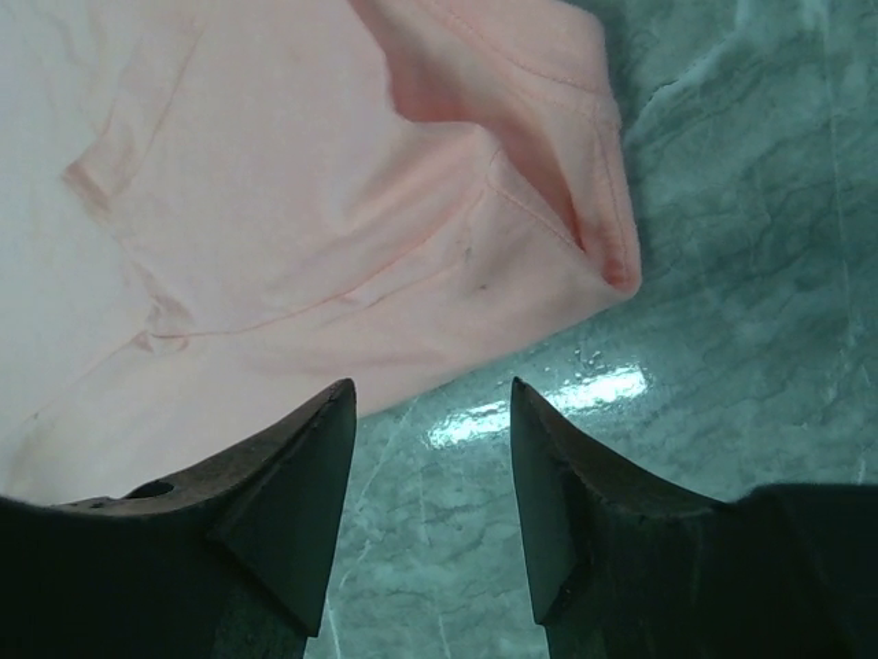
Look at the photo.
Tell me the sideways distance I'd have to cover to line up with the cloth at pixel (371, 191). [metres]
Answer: 0.027 m left.
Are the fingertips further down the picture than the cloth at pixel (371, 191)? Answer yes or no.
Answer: Yes.
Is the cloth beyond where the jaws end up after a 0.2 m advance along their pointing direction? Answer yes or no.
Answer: No.
